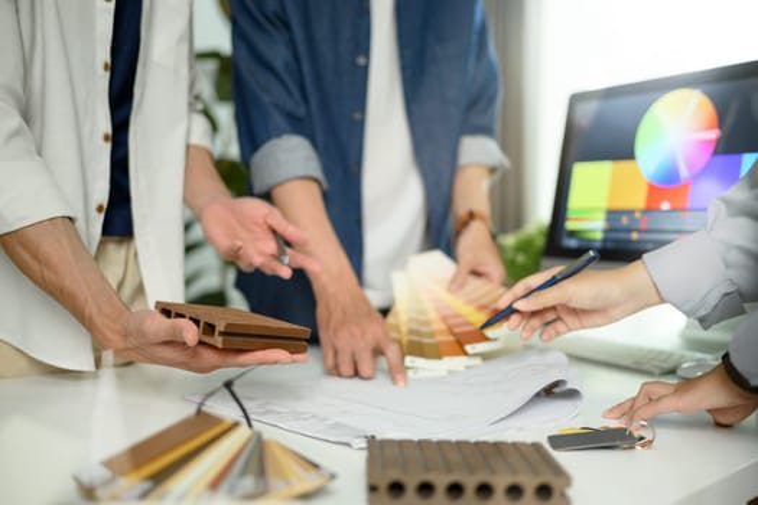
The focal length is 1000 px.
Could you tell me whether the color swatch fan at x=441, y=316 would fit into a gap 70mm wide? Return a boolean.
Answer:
False
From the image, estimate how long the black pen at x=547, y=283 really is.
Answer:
151mm
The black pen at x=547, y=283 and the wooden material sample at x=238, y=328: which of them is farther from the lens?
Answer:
The black pen
